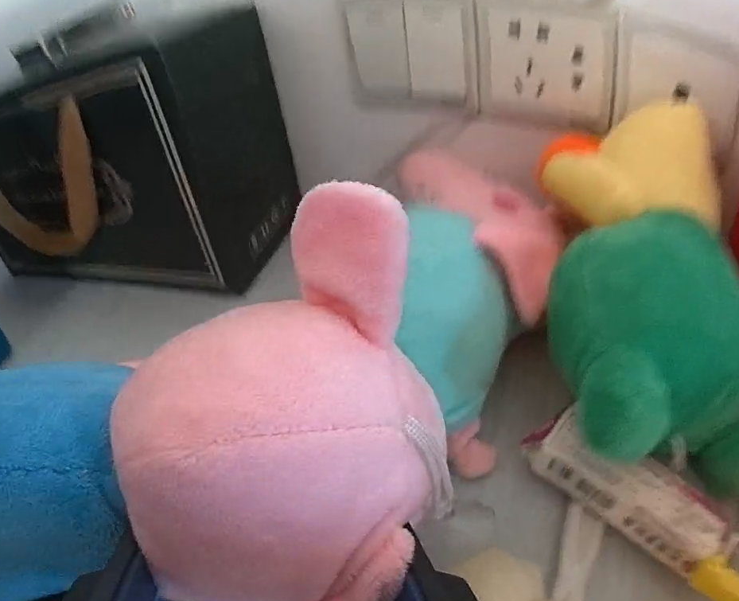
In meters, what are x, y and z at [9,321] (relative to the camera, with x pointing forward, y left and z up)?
(0.338, 0.305, -0.004)

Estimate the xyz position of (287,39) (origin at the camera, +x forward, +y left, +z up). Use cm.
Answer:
(30.4, 4.6, 18.4)

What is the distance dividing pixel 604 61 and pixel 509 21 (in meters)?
0.060

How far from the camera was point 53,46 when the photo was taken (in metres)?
0.236

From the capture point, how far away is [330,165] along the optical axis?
366 mm

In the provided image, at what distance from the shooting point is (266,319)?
10.7cm

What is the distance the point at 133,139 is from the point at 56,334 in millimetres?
171

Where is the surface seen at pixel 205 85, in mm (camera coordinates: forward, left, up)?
(252, 86, 127)

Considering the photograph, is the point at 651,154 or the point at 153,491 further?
the point at 651,154

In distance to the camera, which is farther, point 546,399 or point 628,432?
point 546,399

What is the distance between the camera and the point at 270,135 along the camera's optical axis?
12.99 inches

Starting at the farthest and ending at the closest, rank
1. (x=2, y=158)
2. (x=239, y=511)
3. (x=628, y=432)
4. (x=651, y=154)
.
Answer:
(x=2, y=158), (x=651, y=154), (x=628, y=432), (x=239, y=511)

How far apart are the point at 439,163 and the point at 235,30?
0.495 ft

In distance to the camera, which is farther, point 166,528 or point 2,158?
point 2,158

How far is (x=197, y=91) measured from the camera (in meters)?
0.247

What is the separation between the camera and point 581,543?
7.18 inches

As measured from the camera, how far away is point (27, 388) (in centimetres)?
10.9

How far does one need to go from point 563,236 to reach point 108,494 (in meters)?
0.236

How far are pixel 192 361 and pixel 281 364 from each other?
0.020m

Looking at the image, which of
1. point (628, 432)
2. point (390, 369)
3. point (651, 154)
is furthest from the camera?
point (651, 154)

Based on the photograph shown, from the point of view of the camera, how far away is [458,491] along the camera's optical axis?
210mm

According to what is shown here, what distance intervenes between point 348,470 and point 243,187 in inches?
10.08

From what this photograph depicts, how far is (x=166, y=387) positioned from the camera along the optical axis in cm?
9.5
